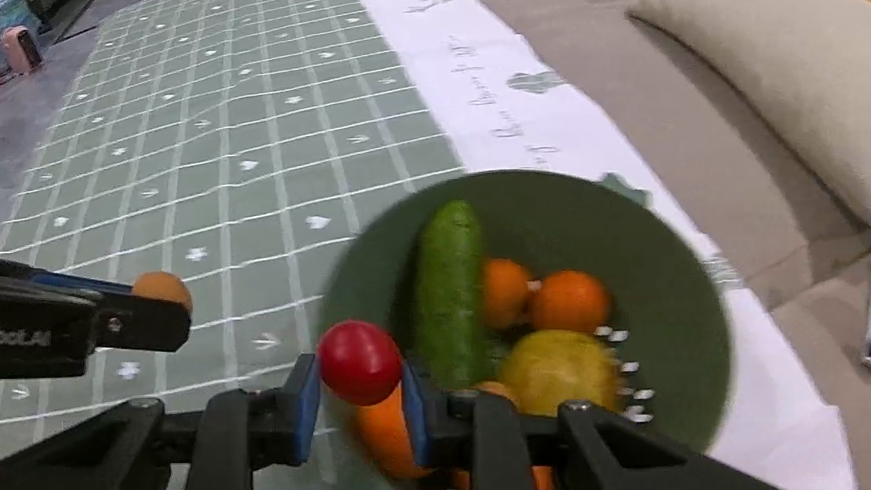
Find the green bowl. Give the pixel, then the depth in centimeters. column 673, row 251, 23.6 centimeters
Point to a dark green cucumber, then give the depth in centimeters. column 450, row 292, 25.3 centimeters
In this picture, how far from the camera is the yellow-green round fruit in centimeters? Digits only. 21.7
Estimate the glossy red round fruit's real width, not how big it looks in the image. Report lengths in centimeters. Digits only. 2.2
